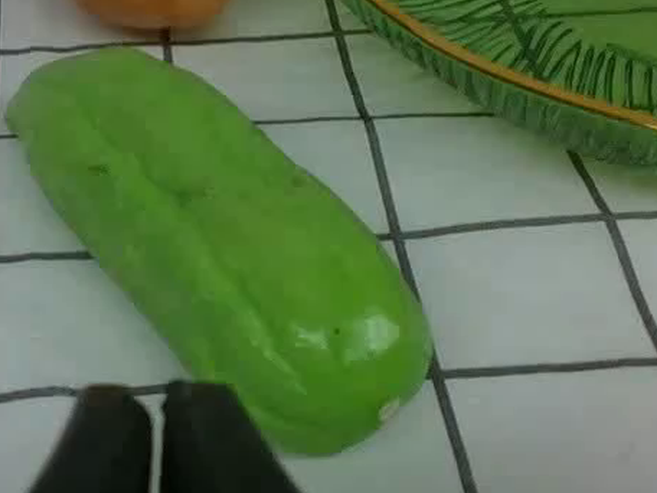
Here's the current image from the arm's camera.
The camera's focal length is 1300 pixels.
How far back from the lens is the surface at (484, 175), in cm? Its depth is about 31.8 centimeters.
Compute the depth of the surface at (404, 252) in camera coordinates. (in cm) Around 29.8 centimeters.
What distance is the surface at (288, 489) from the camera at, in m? About 0.097 meters.
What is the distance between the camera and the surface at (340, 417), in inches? The camera is 9.3 inches from the surface at (340, 417).
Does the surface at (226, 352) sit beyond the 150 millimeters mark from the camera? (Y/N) Y
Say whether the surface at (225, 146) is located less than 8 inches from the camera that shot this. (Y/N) N
